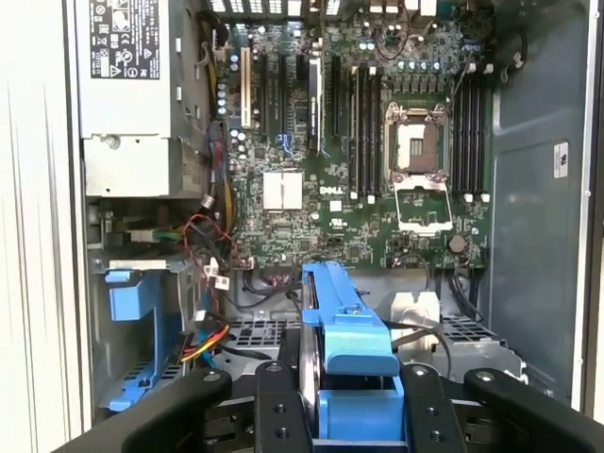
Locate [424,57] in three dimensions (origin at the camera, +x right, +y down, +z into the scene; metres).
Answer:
(0.144, -0.204, 0.434)

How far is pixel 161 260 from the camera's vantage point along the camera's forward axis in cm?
29.4

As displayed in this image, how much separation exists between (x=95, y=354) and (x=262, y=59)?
34.0 cm

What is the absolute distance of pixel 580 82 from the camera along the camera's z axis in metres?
0.31

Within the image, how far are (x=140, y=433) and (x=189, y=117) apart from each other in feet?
0.99

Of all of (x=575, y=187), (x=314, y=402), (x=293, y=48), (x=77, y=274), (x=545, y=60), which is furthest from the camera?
(x=293, y=48)

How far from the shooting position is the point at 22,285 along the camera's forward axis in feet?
1.41

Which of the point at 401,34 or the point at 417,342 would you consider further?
the point at 401,34

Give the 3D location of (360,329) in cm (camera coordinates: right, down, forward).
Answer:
(1.7, 2.7, 10.5)

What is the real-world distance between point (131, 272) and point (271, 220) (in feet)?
0.59

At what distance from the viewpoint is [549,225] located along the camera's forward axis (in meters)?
0.35

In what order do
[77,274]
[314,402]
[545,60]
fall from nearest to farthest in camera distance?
1. [314,402]
2. [77,274]
3. [545,60]

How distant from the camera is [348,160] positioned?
436mm

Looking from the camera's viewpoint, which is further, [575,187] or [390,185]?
[390,185]

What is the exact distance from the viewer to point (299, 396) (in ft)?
0.30

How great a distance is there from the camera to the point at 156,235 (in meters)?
0.35

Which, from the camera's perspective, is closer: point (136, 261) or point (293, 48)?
point (136, 261)

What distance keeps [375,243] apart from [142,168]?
0.892 feet

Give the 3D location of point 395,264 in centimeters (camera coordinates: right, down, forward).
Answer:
(11.3, 4.0, 44.9)

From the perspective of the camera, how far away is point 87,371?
28.7 centimetres

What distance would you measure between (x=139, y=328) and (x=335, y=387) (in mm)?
336

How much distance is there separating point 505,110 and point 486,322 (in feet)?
0.84

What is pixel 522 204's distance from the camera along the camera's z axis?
15.49 inches
